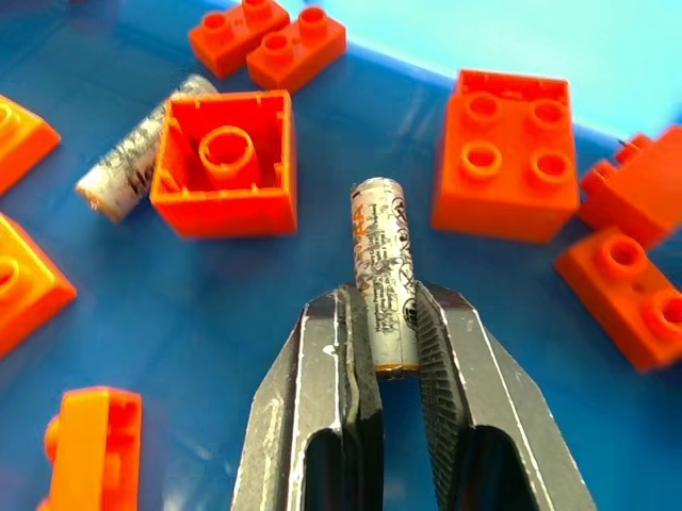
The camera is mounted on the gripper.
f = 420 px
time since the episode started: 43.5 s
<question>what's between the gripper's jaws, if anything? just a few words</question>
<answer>a silvery battery</answer>
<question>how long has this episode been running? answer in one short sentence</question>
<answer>it's been running for 43.5 seconds.</answer>
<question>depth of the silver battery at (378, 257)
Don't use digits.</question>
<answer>Ten centimetres.</answer>
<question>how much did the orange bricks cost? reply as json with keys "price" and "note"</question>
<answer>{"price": null, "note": "can't tell the price from a photo"}</answer>
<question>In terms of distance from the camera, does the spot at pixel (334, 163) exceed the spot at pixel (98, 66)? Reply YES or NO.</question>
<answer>NO.</answer>
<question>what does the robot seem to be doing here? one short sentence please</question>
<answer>it seems to be picking up a battery from among some toy bricks.</answer>
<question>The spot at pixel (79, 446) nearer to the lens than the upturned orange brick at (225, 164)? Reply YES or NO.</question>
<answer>YES.</answer>
